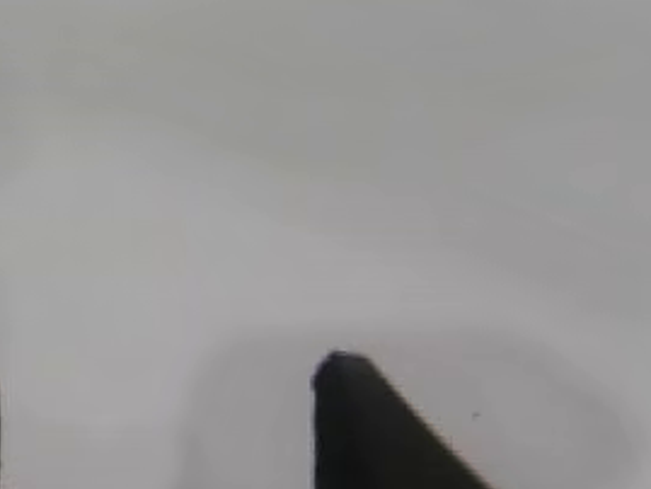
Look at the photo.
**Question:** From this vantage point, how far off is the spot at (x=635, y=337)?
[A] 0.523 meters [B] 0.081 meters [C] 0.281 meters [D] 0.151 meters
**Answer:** C

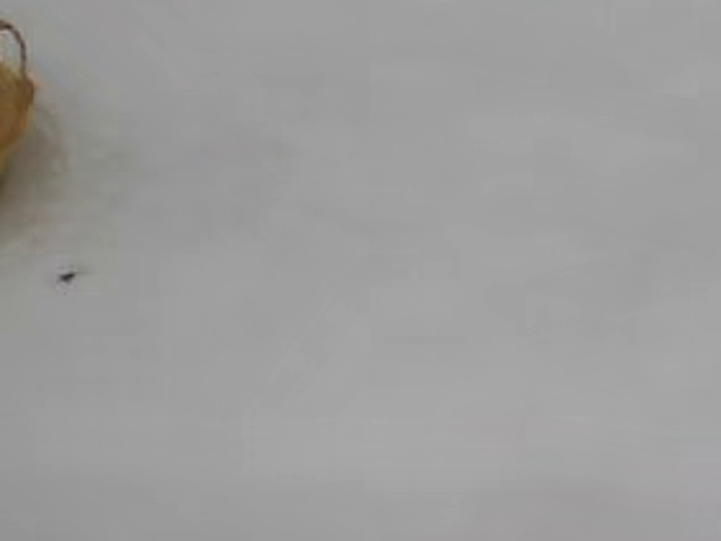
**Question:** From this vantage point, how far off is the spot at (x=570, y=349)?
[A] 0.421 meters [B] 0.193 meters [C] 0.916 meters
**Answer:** A

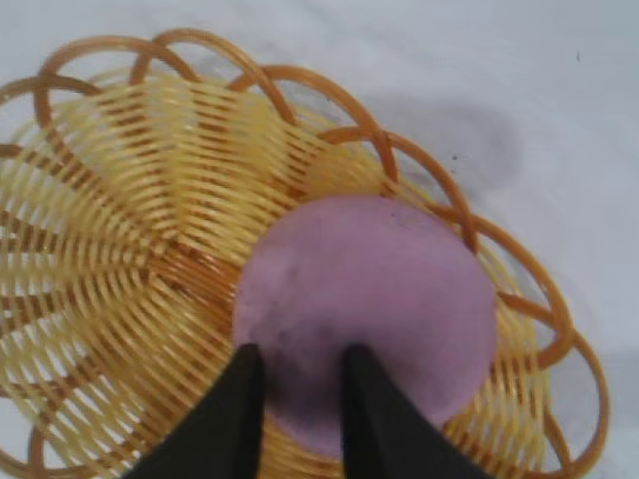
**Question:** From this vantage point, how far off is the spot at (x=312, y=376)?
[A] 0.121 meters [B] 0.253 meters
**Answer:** A

